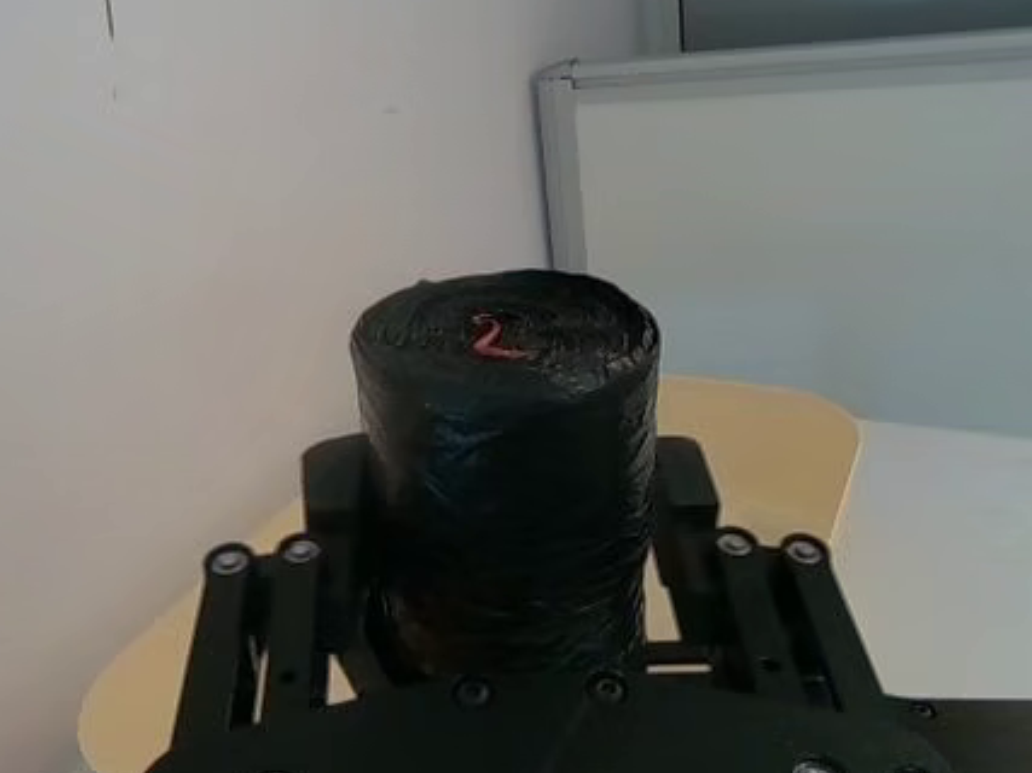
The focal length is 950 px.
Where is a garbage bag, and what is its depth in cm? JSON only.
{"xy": [503, 433], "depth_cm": 13.7}
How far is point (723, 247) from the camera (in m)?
0.730
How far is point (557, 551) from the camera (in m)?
0.144
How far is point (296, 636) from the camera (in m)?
0.141
